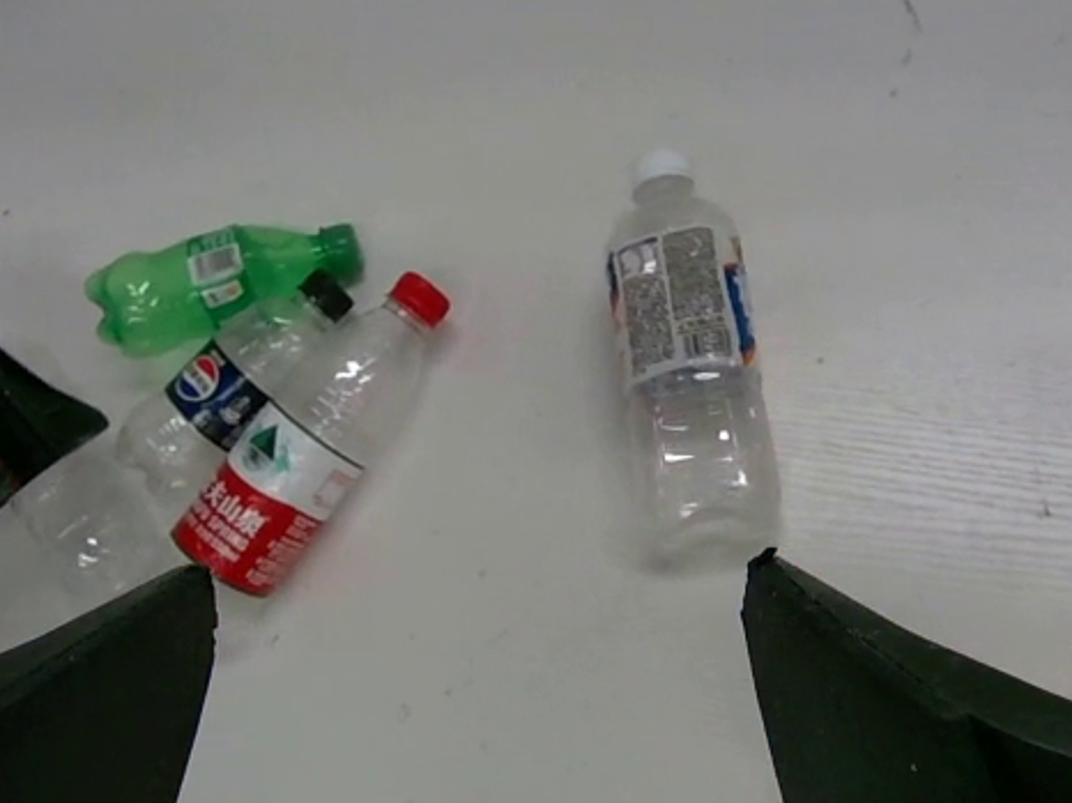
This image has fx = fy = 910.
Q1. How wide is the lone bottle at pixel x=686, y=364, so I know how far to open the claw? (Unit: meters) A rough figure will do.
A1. The physical width of the lone bottle at pixel x=686, y=364 comes out to 0.06 m.

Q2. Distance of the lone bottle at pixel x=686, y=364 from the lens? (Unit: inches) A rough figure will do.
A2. Measured from the camera, the lone bottle at pixel x=686, y=364 is 16 in away.

